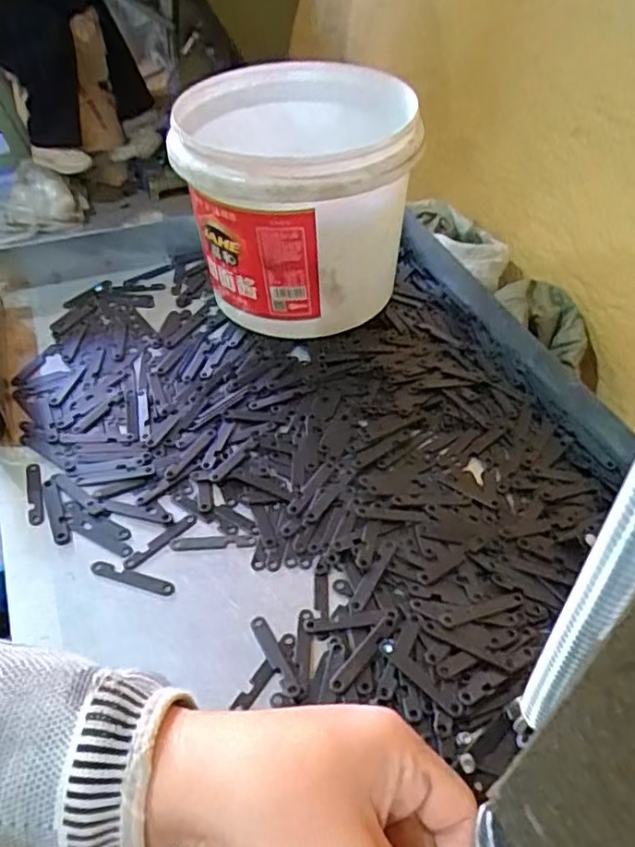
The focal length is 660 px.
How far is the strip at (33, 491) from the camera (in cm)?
42.9
